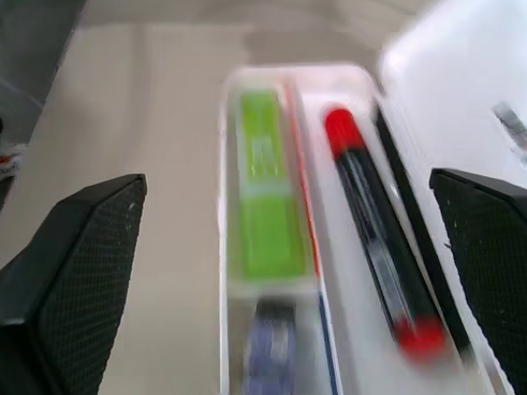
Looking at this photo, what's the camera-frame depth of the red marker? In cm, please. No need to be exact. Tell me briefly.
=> Depth: 16cm.
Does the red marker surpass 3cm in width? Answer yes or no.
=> No
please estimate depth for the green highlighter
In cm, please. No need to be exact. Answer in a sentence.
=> That's 18cm.
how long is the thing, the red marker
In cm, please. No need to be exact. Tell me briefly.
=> close to 13cm
